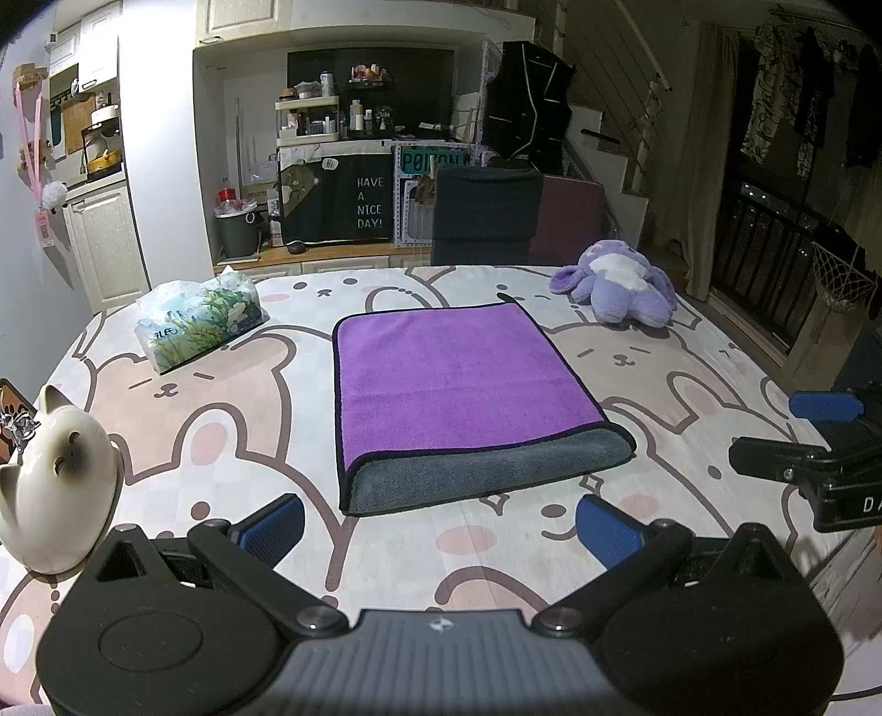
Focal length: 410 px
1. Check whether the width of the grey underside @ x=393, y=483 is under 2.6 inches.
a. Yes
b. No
a. Yes
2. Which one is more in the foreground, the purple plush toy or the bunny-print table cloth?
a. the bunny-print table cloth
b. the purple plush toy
a. the bunny-print table cloth
